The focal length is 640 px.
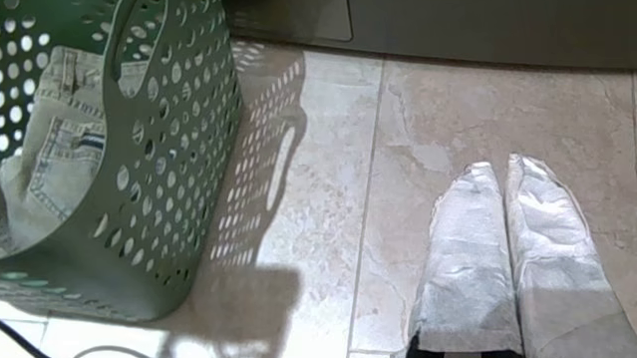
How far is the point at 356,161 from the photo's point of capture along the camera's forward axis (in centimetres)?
79.0

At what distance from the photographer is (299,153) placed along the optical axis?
31.69 inches

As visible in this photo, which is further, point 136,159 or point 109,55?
point 136,159

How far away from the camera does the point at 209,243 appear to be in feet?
2.52

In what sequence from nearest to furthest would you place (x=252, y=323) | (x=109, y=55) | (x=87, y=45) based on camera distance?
(x=109, y=55), (x=252, y=323), (x=87, y=45)

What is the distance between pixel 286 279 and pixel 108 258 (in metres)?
0.25

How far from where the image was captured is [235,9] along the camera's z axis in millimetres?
811

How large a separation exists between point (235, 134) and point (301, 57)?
0.14 m

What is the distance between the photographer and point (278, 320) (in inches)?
28.30

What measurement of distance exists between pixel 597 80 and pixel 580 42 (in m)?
0.08

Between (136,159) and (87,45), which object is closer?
(136,159)

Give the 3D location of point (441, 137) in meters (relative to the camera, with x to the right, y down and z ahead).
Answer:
(0.152, -0.053, 0.789)

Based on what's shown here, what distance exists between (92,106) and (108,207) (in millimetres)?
340

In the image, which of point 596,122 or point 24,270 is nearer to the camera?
point 24,270

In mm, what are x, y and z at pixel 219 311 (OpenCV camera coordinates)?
(-104, 145, 733)

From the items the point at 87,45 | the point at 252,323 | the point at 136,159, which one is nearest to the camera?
the point at 136,159

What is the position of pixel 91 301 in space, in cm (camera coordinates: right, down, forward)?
(-18.9, 10.5, 59.1)

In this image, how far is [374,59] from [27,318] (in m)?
0.50

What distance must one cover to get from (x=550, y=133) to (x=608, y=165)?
0.269 ft

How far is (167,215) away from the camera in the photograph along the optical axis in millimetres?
613

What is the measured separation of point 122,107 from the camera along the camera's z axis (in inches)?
19.33

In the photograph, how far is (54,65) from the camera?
805mm

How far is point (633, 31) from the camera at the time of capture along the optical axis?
70.5 centimetres
